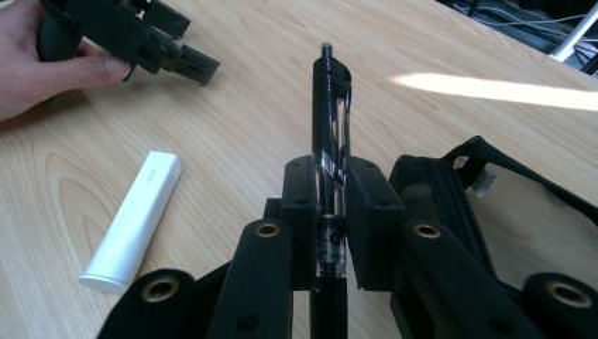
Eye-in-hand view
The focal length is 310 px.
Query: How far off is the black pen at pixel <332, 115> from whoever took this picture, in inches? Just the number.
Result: 4.8
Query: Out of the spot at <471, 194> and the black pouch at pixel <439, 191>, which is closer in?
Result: black pouch at pixel <439, 191>
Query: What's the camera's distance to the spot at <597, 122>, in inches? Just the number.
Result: 11.6
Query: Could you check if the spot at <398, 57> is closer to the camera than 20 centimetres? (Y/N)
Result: N
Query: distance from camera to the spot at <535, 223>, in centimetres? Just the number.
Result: 22.1
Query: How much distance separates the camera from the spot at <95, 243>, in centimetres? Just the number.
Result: 18.9
